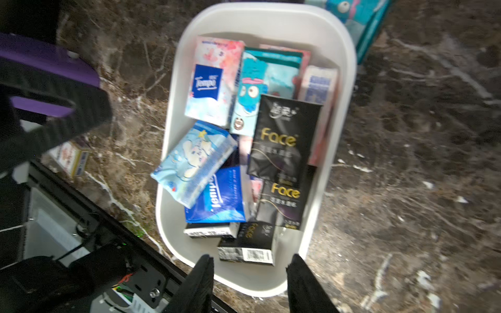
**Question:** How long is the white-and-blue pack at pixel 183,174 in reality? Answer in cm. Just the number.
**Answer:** 7.1

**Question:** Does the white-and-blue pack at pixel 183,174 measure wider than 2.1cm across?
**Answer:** yep

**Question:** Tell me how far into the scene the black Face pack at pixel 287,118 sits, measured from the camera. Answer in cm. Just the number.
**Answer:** 13.3

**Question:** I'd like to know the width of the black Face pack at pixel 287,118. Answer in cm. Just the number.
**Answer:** 4.4

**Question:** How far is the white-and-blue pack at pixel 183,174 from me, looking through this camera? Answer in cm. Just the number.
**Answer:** 15.5

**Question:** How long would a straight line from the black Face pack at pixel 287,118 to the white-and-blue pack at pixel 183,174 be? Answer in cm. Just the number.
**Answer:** 9.9

